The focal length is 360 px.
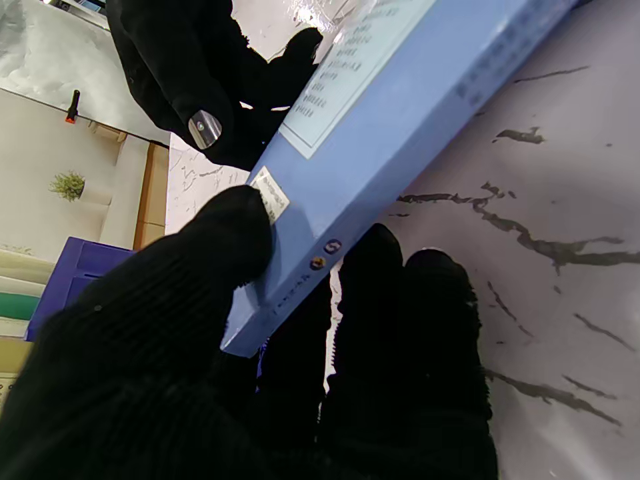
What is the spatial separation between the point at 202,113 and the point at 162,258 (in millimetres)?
114

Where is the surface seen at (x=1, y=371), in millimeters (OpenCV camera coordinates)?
(-152, 63, 154)

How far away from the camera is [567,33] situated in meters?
0.117

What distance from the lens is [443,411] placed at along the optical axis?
0.087 m

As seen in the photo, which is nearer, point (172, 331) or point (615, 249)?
point (172, 331)

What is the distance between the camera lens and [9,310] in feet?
0.564

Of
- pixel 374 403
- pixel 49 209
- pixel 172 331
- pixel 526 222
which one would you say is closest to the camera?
pixel 172 331

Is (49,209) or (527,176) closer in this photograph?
(527,176)

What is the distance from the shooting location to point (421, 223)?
14.5 cm

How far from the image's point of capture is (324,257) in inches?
3.63

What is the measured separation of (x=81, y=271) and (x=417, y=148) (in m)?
0.240

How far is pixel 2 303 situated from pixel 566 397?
243mm

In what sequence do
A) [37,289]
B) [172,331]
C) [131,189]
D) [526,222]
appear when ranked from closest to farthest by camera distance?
[172,331], [526,222], [37,289], [131,189]

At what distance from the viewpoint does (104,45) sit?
8.013 feet

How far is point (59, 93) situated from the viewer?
6.164 ft

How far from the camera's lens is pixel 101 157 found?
93.4 centimetres

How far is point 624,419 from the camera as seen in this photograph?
0.084m

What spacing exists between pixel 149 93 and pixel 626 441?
0.226 metres

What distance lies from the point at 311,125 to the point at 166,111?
117 mm

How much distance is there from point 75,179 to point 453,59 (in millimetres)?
989

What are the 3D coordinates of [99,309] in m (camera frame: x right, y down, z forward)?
(-0.037, 0.011, 0.056)

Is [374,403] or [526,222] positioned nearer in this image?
[374,403]

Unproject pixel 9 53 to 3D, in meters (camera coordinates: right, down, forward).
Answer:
(-1.761, -1.068, 1.891)
